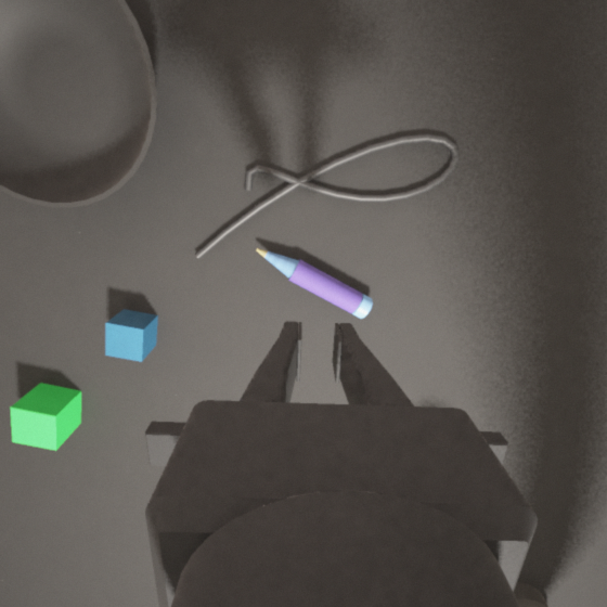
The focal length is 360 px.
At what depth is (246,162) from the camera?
251mm

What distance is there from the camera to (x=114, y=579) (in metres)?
0.41

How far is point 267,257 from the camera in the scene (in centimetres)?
26.3

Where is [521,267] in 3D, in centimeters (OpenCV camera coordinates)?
(16.6, -2.8, 27.4)

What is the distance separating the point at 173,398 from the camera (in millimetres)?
321

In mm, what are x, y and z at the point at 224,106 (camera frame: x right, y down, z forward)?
(-52, -130, 239)

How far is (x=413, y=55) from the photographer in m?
0.23

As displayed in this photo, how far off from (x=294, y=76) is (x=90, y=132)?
141 mm

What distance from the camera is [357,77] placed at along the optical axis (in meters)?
0.23

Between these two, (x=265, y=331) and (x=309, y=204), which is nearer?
(x=309, y=204)

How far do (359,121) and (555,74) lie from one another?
0.13 meters

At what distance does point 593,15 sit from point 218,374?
355 millimetres

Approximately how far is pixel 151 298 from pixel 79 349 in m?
0.08

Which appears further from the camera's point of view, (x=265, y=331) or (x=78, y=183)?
(x=265, y=331)

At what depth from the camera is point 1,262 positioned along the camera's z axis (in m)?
0.28

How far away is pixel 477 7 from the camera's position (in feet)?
0.71

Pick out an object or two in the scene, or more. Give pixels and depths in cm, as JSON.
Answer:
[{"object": "cube", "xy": [131, 335], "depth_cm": 26.9}, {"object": "marker", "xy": [321, 284], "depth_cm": 26.4}, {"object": "bowl", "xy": [73, 100], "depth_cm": 23.6}, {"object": "block", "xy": [46, 416], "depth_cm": 28.7}]

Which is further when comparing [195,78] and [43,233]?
[43,233]
